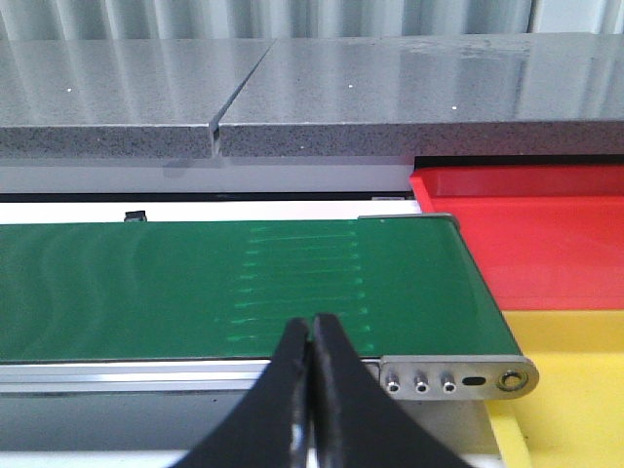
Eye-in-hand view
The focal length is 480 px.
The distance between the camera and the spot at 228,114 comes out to 55.1 centimetres.
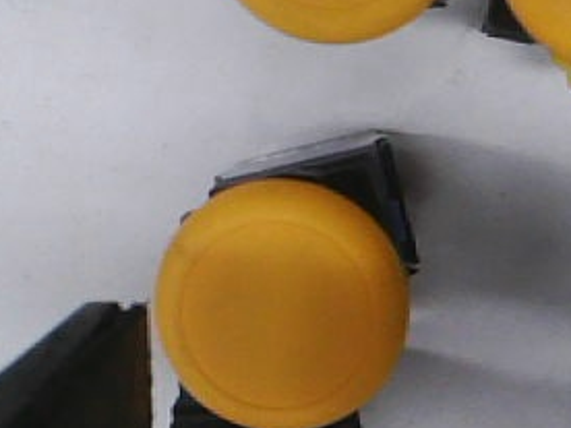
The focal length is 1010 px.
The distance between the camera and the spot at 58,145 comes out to 23.2 centimetres.
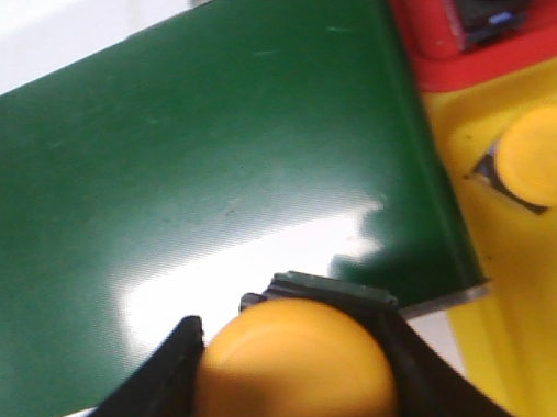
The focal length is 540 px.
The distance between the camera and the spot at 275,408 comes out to 9.2 centimetres.
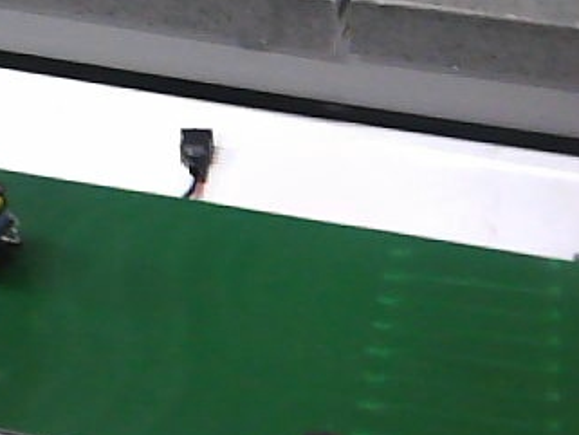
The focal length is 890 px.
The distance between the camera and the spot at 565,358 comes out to 37.3 centimetres.
